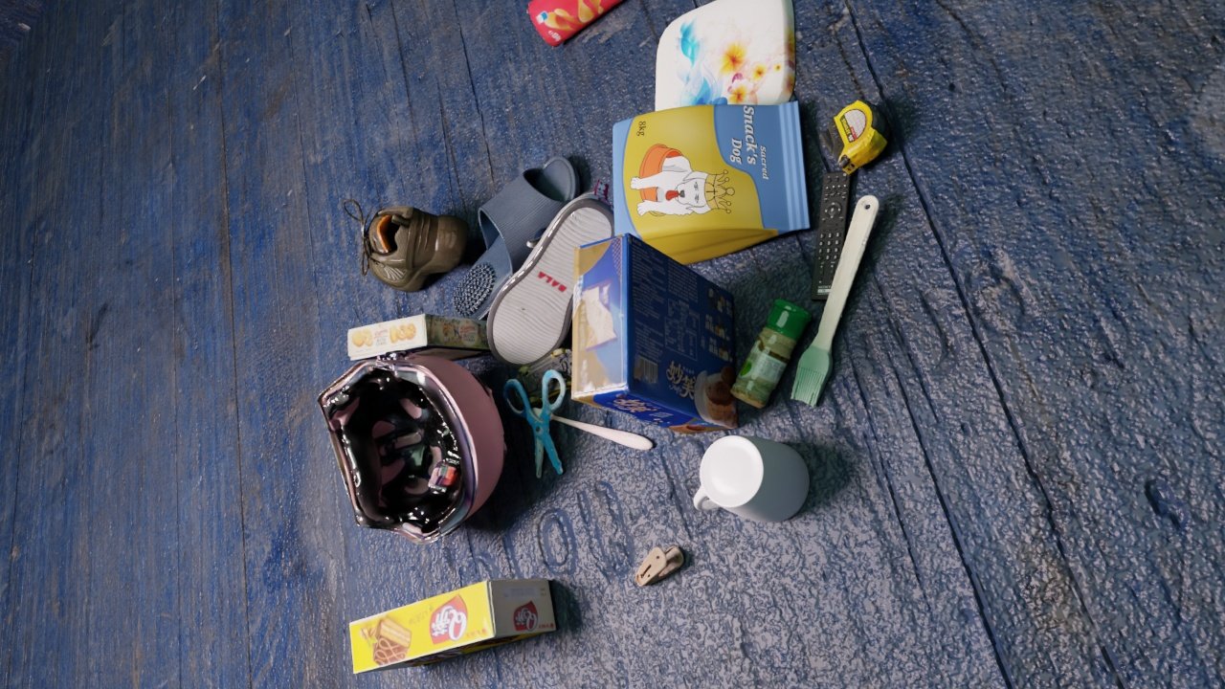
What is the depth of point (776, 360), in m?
0.879
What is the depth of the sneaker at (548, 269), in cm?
108.1
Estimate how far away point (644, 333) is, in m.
0.852
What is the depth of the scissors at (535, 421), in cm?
106.7
